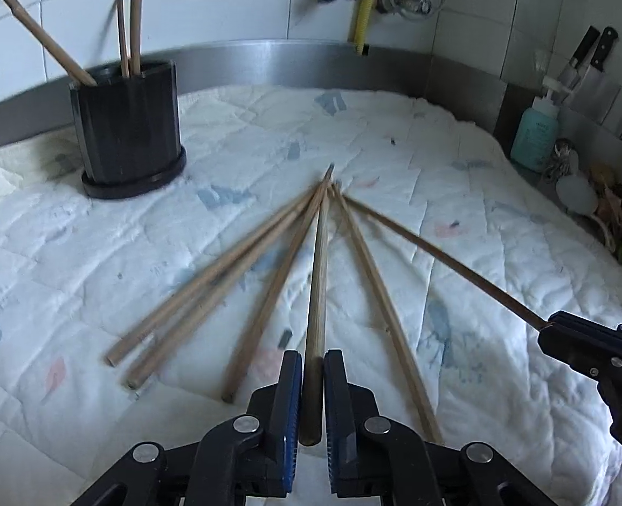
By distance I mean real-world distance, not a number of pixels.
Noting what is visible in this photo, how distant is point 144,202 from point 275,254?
0.14m

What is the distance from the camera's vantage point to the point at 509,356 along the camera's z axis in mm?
167

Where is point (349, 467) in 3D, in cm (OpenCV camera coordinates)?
(0.9, 5.1, 6.7)

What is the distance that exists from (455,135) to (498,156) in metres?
0.07

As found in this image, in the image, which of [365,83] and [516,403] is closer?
[516,403]

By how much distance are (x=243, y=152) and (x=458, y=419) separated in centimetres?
31.6

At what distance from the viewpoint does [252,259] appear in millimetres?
212

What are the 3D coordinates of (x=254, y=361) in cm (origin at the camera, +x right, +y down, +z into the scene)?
(-2.9, 5.4, 15.8)

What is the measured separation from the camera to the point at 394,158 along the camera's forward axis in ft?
1.18

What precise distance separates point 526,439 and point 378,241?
6.54 inches

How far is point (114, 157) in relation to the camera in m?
0.24

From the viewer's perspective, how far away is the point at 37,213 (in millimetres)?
239

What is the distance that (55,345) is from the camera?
0.15 metres

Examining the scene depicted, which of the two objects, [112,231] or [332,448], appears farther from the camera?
[112,231]

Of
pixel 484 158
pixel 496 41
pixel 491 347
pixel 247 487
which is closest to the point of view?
pixel 247 487

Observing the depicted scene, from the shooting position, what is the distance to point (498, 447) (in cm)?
12.4

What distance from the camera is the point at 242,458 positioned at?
6.7 centimetres
